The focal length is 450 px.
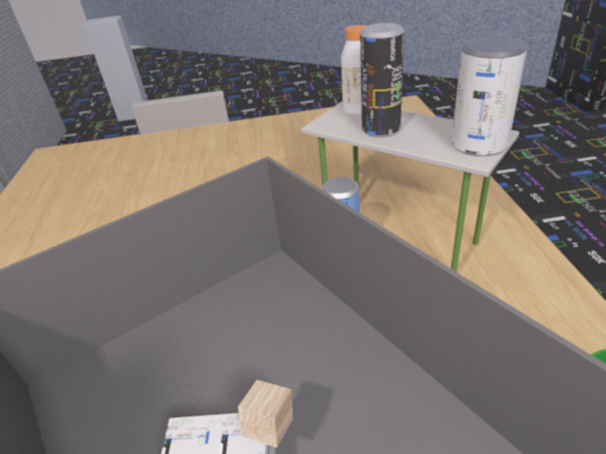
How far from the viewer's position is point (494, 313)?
1.292 ft

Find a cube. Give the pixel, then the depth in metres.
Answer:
(266, 413), 0.393 metres

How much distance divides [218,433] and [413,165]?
0.65 meters

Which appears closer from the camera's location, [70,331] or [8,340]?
[8,340]

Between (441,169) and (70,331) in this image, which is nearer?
(70,331)

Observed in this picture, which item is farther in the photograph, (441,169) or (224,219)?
(441,169)

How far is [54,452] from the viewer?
493mm

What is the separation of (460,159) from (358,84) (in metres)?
0.20

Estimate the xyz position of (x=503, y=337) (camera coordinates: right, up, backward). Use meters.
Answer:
(0.177, -0.097, -0.398)

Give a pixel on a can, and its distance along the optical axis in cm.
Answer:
[382, 78], 55.4 cm

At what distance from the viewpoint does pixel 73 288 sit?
0.55 m

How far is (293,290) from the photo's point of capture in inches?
25.84

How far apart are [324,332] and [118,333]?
280mm

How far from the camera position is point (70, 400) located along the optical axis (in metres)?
0.54

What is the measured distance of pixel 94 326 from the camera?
0.59 metres

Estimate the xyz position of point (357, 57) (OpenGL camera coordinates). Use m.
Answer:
(0.076, 0.236, -0.626)

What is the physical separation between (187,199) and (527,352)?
42.1cm

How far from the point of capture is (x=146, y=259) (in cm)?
58.9

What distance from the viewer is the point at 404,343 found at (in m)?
0.54
